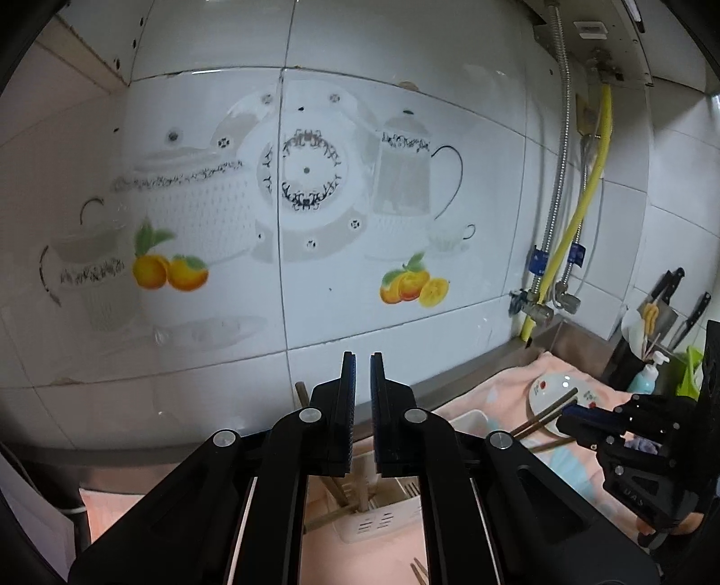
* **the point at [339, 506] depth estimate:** 18.0 centimetres
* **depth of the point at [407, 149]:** 22.9 centimetres
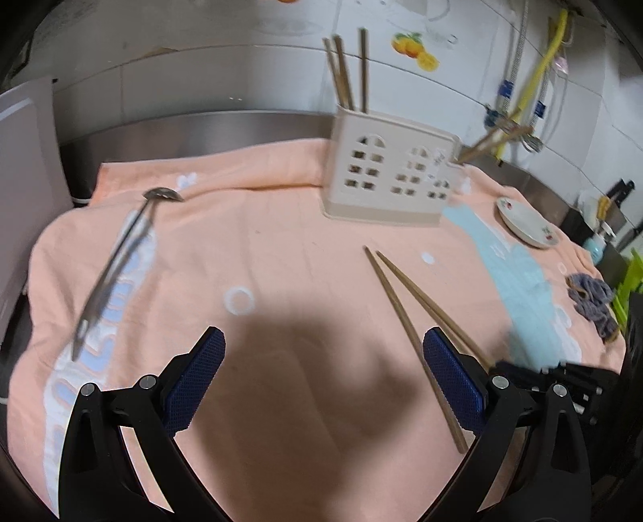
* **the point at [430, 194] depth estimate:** 31.6 centimetres
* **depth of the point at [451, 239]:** 33.9 centimetres
